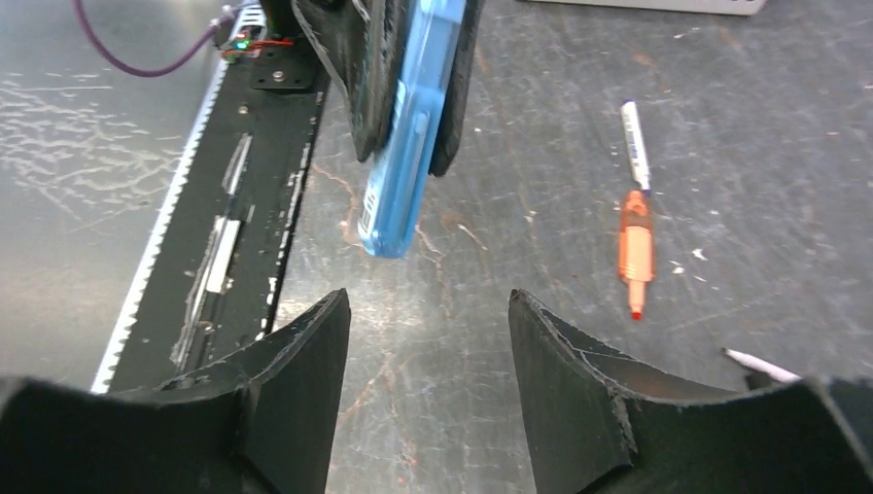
Operator: Which has fewer pixel columns between it and the image's right edge: the white pen at pixel <628, 108> or the blue marker at pixel <398, 175>?
Robot: the white pen
Operator: If the white pen at pixel <628, 108> were moved across to the opposite side of the gripper, which way would it go in the image, right or left?
Robot: left
Operator: Would the blue marker at pixel <398, 175> take up less of the picture if it were relocated to the white pen at pixel <628, 108>'s position?
Robot: yes
